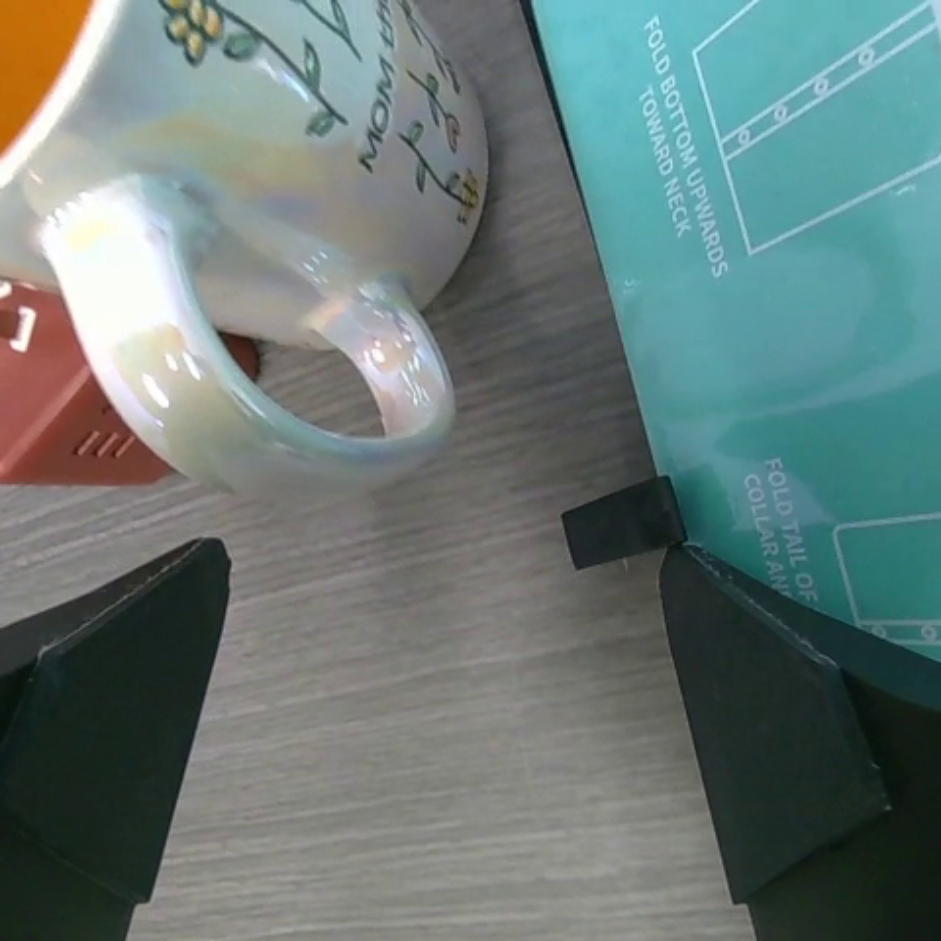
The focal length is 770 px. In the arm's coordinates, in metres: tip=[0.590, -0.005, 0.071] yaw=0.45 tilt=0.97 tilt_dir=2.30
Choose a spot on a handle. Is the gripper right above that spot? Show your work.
Handle: at (122, 246)
Going straight down, the gripper lands at: (516, 548)
Error right in the picture ≈ -0.019 m
Error up in the picture ≈ 0.046 m
Picture right, in the arm's axes = (cos(yaw), sin(yaw)) = (cos(0.45), sin(0.45)) = (0.900, 0.435)
Picture up, in the arm's axes = (-sin(yaw), cos(yaw)) = (-0.435, 0.900)
Move = error right · picture right + error up · picture up = -0.019 · (0.900, 0.435) + 0.046 · (-0.435, 0.900) = (-0.037, 0.033) m
New position = tip + move = (0.590, -0.005) + (-0.037, 0.033) = (0.553, 0.028) m
Length of the move = √((-0.037)² + 0.033²) = 0.050 m
Lined up (within 0.02 m)? 0.050 ≥ 0.02, so no
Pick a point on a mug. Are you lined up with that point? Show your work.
Mug: at (257, 167)
Going straight down, the gripper lands at: (516, 548)
Error right in the picture ≈ -0.012 m
Error up in the picture ≈ 0.063 m
Picture right, in the arm's axes = (cos(yaw), sin(yaw)) = (cos(0.45), sin(0.45)) = (0.900, 0.435)
Picture up, in the arm's axes = (-sin(yaw), cos(yaw)) = (-0.435, 0.900)
Move = error right · picture right + error up · picture up = -0.012 · (0.900, 0.435) + 0.063 · (-0.435, 0.900) = (-0.038, 0.051) m
New position = tip + move = (0.590, -0.005) + (-0.038, 0.051) = (0.552, 0.046) m
Length of the move = √((-0.038)² + 0.051²) = 0.064 m
Lined up (within 0.02 m)? 0.064 ≥ 0.02, so no
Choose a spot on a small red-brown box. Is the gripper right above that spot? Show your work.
Small red-brown box: at (22, 402)
Going straight down, the gripper lands at: (516, 548)
Error right in the picture ≈ -0.100 m
Error up in the picture ≈ 0.035 m
Picture right, in the arm's axes = (cos(yaw), sin(yaw)) = (cos(0.45), sin(0.45)) = (0.900, 0.435)
Picture up, in the arm's axes = (-sin(yaw), cos(yaw)) = (-0.435, 0.900)
Move = error right · picture right + error up · picture up = -0.100 · (0.900, 0.435) + 0.035 · (-0.435, 0.900) = (-0.105, -0.012) m
New position = tip + move = (0.590, -0.005) + (-0.105, -0.012) = (0.485, -0.017) m
Length of the move = √((-0.105)² + (-0.012)²) = 0.106 m
Lined up (within 0.02 m)? 0.106 ≥ 0.02, so no
